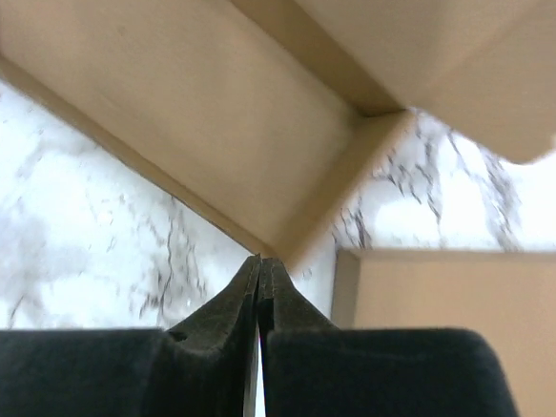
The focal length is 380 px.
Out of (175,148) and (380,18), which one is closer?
(380,18)

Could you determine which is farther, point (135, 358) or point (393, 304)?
point (393, 304)

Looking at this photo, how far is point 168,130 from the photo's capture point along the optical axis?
193 millimetres

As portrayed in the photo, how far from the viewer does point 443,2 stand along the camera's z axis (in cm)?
13.4

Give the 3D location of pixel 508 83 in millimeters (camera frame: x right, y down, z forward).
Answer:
(89, -48, 144)

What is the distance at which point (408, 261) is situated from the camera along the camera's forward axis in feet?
0.628

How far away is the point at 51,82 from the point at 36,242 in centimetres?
8.0

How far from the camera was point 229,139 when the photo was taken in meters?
0.198

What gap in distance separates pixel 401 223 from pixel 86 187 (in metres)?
0.175

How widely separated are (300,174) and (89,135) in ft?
0.357

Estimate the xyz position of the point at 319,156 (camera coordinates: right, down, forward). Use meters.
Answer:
(0.022, -0.029, 0.207)

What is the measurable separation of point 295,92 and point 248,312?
14.0cm

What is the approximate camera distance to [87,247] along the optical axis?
19.5 cm

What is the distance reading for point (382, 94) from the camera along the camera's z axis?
0.169m

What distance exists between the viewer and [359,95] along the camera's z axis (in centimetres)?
18.7

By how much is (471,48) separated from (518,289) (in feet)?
0.452

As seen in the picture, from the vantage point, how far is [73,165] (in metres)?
0.188

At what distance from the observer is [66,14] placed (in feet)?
0.578

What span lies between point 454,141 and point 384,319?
111mm

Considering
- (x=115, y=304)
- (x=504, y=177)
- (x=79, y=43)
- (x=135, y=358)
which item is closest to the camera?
(x=135, y=358)

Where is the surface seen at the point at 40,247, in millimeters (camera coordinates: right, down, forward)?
(-122, 20, 192)

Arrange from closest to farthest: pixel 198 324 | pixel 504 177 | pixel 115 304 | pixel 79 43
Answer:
pixel 198 324
pixel 79 43
pixel 115 304
pixel 504 177

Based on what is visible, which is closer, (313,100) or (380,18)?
(380,18)
